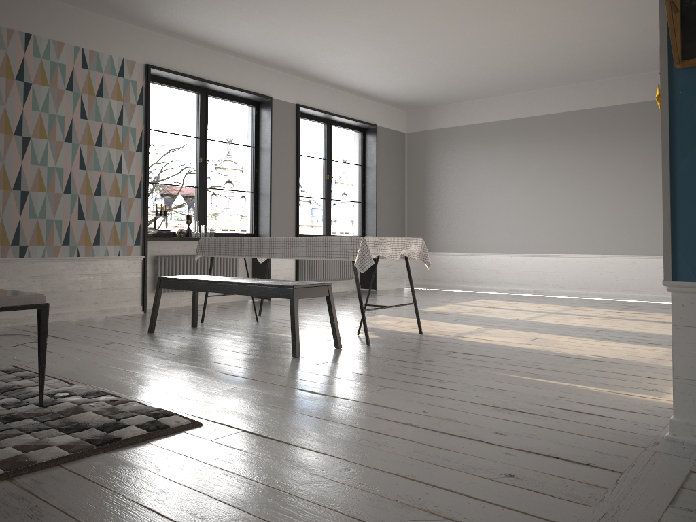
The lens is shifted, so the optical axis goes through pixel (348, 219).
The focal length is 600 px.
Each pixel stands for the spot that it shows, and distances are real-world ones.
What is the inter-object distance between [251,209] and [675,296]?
608cm

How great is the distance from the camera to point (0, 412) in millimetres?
2496

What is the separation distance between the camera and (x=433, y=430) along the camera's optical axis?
236 centimetres

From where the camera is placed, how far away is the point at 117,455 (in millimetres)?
2076

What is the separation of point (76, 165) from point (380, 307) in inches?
131

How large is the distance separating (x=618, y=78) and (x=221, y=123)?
135 feet

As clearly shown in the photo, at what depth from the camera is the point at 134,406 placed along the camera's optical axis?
258cm

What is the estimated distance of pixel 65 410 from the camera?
2525mm

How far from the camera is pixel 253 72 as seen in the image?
756cm

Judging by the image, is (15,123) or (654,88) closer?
(15,123)

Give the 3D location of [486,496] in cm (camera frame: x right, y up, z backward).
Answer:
(40, -80, -174)

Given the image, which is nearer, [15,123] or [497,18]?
[15,123]

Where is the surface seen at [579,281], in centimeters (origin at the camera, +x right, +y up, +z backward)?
(322, -86, -837)

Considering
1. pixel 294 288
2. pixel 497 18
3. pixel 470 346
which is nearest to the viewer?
pixel 294 288

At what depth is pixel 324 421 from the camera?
248 cm

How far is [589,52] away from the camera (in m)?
7.10

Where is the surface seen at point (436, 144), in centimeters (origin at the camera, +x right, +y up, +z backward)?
(146, 124, -989)

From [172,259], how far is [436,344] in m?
3.59

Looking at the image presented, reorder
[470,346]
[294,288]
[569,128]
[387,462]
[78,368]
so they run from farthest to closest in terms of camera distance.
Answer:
[569,128], [470,346], [294,288], [78,368], [387,462]

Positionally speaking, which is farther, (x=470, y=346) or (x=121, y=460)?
(x=470, y=346)

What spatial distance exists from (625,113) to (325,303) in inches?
187

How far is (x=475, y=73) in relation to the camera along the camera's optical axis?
26.1 feet

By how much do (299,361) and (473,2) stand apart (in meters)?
3.79
